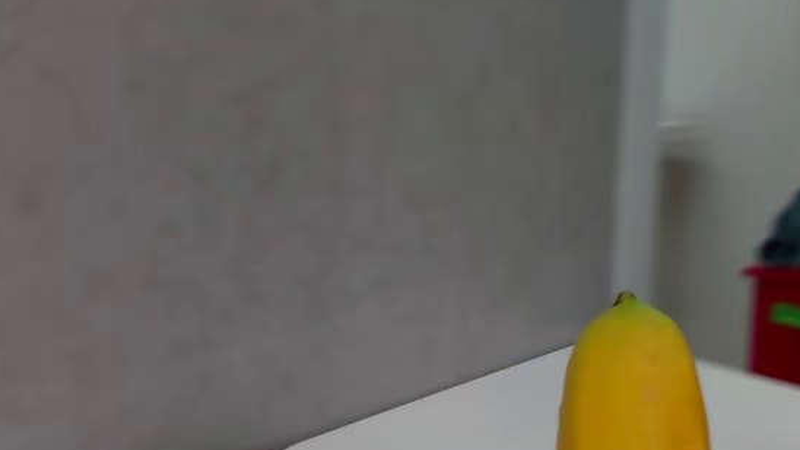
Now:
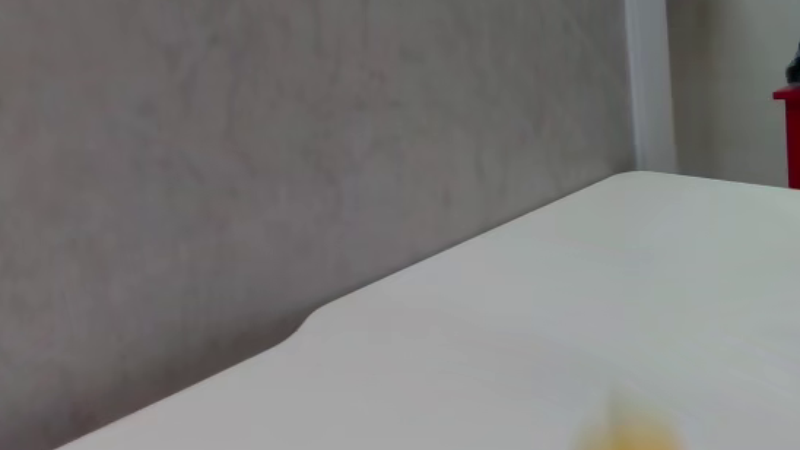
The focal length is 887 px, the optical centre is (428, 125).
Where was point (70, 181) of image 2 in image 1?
[80, 292]
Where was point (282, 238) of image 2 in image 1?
[267, 369]
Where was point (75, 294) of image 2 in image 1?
[63, 404]
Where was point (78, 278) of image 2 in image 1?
[68, 388]
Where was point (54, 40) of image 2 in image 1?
[92, 155]
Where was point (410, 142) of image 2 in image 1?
[403, 286]
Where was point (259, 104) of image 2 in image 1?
[268, 234]
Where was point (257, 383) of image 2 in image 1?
out of view
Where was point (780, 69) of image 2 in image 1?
[751, 243]
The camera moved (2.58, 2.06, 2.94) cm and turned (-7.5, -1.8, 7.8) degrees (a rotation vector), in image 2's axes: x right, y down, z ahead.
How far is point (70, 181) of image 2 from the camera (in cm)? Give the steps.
In image 1: (80, 292)
Lens distortion: small
Corrected for the turn = (80, 292) rotated by (7.5, 1.8, -7.8) degrees = (135, 215)
Shift in x = 135 − 70 = 65 px
Pixels from centre = 135 − 428 = -293 px
Depth = (focal length × move right − pixels from centre × move ahead) ÷ shift = (887 × 2.58 − (-293) × 2.94) ÷ 65 = (2288.46 − (-861.42)) ÷ 65 = 3149.88 ÷ 65 = 48.5 cm
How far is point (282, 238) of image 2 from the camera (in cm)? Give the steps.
In image 1: (267, 369)
Lens distortion: small
Corrected for the turn = (267, 369) rotated by (7.5, 1.8, -7.8) degrees = (325, 264)
Shift in x = 325 − 282 = 43 px
Pixels from centre = 325 − 428 = -103 px
Depth = (focal length × move right − pixels from centre × move ahead) ÷ shift = (887 × 2.58 − (-103) × 2.94) ÷ 43 = (2288.46 − (-302.82)) ÷ 43 = 2591.28 ÷ 43 = 60.3 cm
